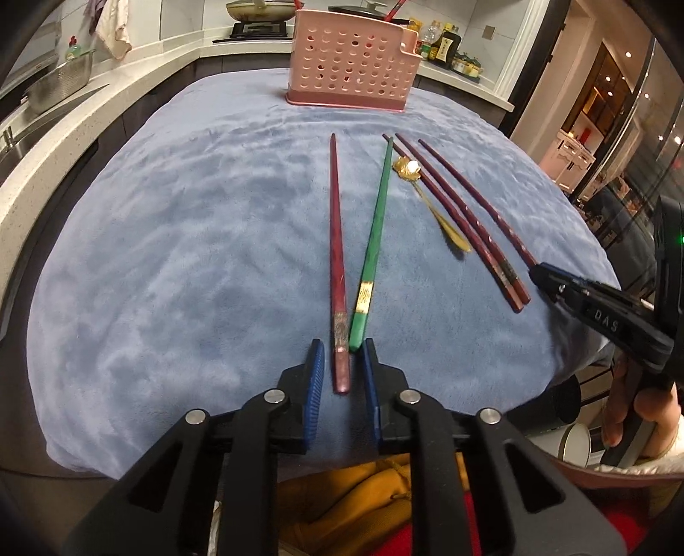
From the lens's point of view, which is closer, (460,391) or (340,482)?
(460,391)

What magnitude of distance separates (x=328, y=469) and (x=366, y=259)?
119 mm

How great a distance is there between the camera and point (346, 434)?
0.335ft

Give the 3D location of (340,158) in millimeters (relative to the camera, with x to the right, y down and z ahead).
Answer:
(-1, -107, 221)

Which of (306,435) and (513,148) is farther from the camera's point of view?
(513,148)

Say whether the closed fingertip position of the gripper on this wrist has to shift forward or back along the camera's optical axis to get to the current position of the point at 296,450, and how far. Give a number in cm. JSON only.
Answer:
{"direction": "back", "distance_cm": 6.9}

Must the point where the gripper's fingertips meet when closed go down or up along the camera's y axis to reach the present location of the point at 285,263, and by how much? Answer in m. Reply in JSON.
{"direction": "up", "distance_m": 0.043}

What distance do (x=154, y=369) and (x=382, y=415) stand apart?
4.28 inches

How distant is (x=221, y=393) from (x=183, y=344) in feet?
0.11

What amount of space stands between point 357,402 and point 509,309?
127mm

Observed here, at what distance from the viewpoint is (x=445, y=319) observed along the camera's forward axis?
0.15 metres

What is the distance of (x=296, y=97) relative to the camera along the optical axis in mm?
298

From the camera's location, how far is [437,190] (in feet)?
0.71

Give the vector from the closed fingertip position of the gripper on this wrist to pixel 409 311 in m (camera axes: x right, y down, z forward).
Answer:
(0.039, -0.016, 0.015)

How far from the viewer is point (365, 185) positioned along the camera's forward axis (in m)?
0.20

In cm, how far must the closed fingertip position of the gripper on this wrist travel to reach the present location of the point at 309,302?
2.8

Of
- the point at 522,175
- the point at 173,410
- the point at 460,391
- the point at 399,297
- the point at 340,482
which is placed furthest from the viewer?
the point at 522,175

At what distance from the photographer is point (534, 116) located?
1.46m

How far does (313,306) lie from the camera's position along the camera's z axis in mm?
136

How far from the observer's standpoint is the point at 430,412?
0.07 metres

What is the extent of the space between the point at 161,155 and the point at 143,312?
163 mm

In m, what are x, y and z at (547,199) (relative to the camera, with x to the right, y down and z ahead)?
(0.308, -0.117, 0.291)

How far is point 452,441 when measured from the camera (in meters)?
0.05

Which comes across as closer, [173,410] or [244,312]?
[173,410]

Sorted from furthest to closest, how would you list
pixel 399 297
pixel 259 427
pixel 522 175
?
pixel 522 175 → pixel 399 297 → pixel 259 427

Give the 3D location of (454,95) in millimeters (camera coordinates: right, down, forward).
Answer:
(463, -751, 822)

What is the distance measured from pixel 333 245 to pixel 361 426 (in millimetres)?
103
